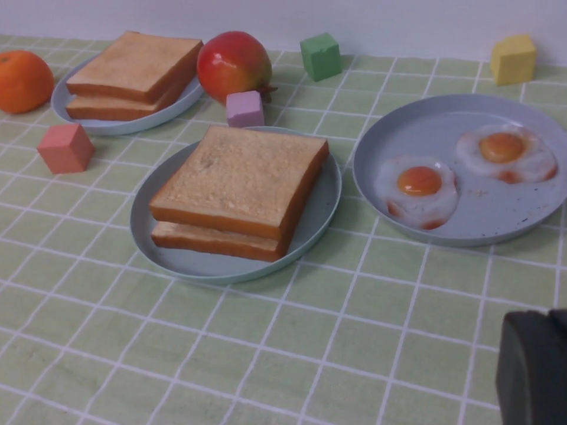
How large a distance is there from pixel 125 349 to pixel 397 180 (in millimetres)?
260

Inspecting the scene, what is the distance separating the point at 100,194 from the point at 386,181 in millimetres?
277

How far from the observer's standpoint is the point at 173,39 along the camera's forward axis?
66.8cm

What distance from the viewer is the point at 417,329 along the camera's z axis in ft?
1.212

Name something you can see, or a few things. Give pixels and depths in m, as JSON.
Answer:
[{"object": "egg plate", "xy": [557, 189], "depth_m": 0.428}, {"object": "eggs", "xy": [419, 186], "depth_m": 0.451}]

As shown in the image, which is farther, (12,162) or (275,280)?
(12,162)

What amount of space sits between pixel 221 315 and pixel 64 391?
119mm

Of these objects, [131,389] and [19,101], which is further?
[19,101]

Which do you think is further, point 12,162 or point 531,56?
point 12,162

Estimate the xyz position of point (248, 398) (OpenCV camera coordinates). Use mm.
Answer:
(-23, 124, 359)

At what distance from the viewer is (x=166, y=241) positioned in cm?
46.1

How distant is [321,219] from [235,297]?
99mm

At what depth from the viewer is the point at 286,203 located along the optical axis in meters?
0.418

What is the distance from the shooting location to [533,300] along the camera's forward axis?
0.368m

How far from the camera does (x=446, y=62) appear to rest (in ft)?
1.953

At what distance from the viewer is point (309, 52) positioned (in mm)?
596

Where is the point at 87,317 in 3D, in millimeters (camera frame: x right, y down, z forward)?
(-153, 82, 434)

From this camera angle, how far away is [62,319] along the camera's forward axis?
437 mm
